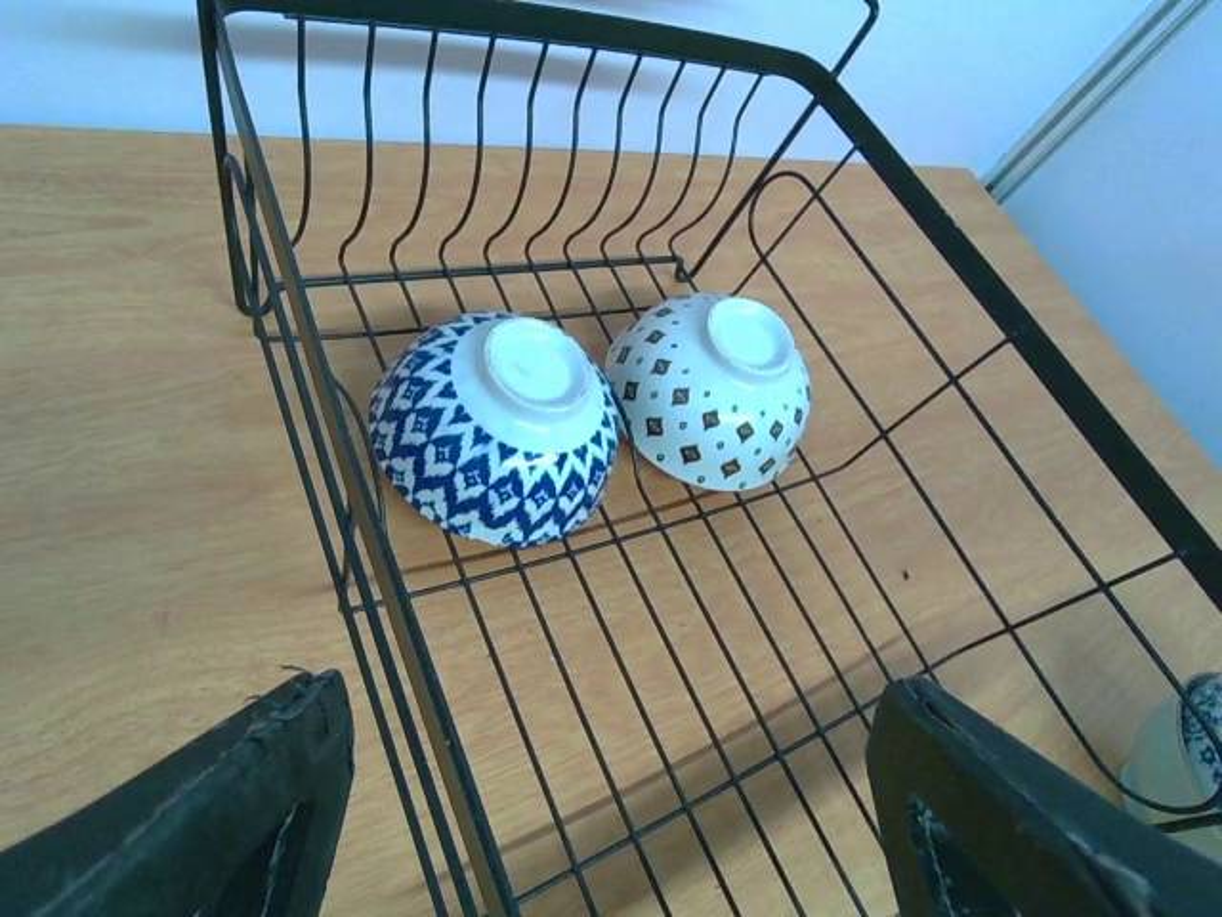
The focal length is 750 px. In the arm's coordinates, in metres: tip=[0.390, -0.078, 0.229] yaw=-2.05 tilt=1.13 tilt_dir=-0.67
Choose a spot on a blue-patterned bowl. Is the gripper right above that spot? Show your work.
Blue-patterned bowl: pixel (493, 430)
Spot straight below the gripper: (473, 818)
Offset right in the picture ≈ 0.007 m
Offset up in the picture ≈ 0.156 m
Picture right, in the arm's axes = (cos(yaw), sin(yaw)) = (cos(-2.05), sin(-2.05)) = (-0.461, -0.887)
Picture up, in the arm's axes = (-sin(yaw), cos(yaw)) = (0.887, -0.461)
Move = offset right × picture right + offset up × picture up = 0.007 × (-0.461, -0.887) + 0.156 × (0.887, -0.461) = (0.135, -0.078) m
Target = tip + move = (0.390, -0.078) + (0.135, -0.078) = (0.525, -0.156) m
Length of the move = √(0.135² + (-0.078)²) = 0.156 m
Lined up (within 0.02 m)? 0.156 ≥ 0.02, so no
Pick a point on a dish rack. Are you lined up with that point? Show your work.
Dish rack: pixel (621, 715)
Spot straight below the gripper: (473, 818)
Offset right in the picture ≈ 0.091 m
Offset up in the picture ≈ 0.073 m
Picture right, in the arm's axes = (cos(yaw), sin(yaw)) = (cos(-2.05), sin(-2.05)) = (-0.461, -0.887)
Picture up, in the arm's axes = (-sin(yaw), cos(yaw)) = (0.887, -0.461)
Move = offset right × picture right + offset up × picture up = 0.091 × (-0.461, -0.887) + 0.073 × (0.887, -0.461) = (0.023, -0.114) m
Target = tip + move = (0.390, -0.078) + (0.023, -0.114) = (0.413, -0.192) m
Length of the move = √(0.023² + (-0.114)²) = 0.116 m
Lined up (within 0.02 m)? 0.116 ≥ 0.02, so no
